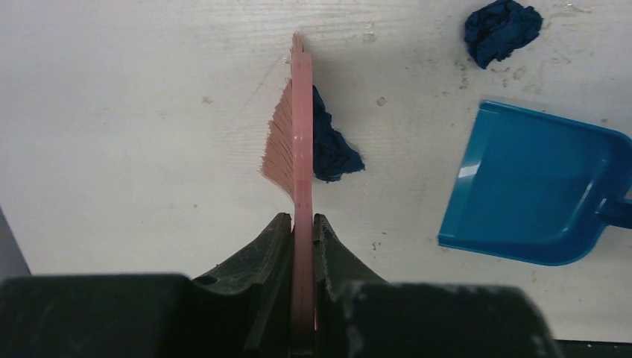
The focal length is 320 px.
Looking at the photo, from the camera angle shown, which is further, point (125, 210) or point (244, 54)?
point (125, 210)

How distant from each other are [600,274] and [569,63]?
0.647 ft

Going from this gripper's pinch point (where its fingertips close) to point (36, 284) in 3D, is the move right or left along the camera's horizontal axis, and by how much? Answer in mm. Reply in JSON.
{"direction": "left", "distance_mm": 25}

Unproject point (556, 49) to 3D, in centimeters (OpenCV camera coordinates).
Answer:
(17.0, -9.4, 22.4)

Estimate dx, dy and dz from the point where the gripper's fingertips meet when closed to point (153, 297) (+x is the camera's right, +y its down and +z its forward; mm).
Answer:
(-12, -5, -116)

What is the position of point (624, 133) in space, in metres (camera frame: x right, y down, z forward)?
(0.235, -0.038, 0.242)

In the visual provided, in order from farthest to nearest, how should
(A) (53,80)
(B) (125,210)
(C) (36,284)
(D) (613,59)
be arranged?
(B) (125,210) → (A) (53,80) → (D) (613,59) → (C) (36,284)

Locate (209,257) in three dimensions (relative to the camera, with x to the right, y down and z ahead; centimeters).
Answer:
(-10.4, 7.4, 32.0)

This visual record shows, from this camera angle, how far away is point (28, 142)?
0.940ft

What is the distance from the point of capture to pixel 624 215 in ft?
0.803

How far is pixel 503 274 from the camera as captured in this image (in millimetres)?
299

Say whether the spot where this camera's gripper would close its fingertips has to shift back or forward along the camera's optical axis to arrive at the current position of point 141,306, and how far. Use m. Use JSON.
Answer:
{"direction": "back", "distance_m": 0.117}

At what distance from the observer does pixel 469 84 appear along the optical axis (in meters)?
0.238

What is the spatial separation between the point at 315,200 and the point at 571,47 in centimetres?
21.9

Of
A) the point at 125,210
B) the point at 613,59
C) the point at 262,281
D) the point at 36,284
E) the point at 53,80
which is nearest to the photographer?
the point at 36,284

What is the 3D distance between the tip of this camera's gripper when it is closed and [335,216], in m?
0.144

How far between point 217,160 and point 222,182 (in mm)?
20

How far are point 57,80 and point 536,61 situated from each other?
37.2 cm

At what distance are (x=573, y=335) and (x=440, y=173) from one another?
231 millimetres

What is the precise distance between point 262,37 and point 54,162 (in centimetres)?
22.6

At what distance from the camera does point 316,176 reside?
0.893ft

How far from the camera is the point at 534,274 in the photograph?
0.296 m

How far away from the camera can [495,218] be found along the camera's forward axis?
277 millimetres

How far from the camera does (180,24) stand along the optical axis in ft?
0.782

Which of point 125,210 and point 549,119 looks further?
point 125,210

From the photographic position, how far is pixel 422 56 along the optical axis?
0.233 metres

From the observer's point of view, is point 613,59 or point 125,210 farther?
point 125,210
